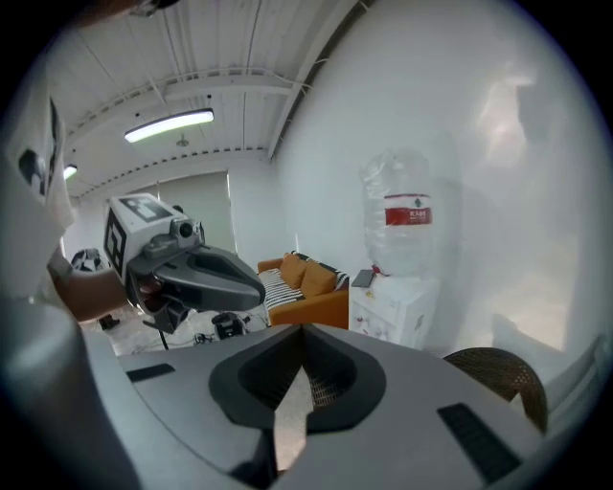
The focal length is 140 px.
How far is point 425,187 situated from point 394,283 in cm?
36.7

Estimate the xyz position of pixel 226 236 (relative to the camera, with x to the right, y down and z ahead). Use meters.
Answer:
(-1.674, -0.282, 2.859)

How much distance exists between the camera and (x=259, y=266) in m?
2.354

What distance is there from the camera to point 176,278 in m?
0.099

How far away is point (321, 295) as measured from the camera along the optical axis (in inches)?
45.06

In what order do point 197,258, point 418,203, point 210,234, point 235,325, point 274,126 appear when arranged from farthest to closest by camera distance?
point 210,234 > point 274,126 > point 235,325 > point 418,203 > point 197,258

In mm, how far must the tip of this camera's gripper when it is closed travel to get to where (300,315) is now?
986

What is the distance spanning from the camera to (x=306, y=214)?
185.0cm

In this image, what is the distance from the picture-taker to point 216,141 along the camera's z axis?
2071mm

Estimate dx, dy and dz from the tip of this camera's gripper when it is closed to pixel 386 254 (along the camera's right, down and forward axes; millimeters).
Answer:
(306, -38, 382)

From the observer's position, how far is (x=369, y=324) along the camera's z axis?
0.559 m

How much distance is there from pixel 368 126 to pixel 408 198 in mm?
718

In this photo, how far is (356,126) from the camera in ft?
2.658

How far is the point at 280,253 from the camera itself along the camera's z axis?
10.075 ft

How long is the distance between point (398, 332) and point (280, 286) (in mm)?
1446

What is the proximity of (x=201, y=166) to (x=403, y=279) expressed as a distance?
3716mm

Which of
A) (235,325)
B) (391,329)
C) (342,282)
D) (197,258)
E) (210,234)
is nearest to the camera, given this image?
(197,258)

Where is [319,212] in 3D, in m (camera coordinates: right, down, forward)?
(0.155, -0.397, 1.511)

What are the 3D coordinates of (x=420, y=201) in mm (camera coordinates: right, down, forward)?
(380, -161, 390)

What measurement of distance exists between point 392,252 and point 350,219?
2.143 feet

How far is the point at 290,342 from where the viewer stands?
0.089m

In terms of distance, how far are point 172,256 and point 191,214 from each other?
3411 mm

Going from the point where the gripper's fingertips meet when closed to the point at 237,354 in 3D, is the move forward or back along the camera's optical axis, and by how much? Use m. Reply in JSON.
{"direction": "back", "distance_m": 0.053}

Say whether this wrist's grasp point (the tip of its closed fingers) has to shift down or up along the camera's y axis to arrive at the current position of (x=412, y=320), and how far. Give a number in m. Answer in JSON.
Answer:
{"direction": "down", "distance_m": 0.189}

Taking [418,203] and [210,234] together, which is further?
[210,234]

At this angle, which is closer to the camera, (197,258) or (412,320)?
(197,258)

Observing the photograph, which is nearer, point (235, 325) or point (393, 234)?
point (393, 234)
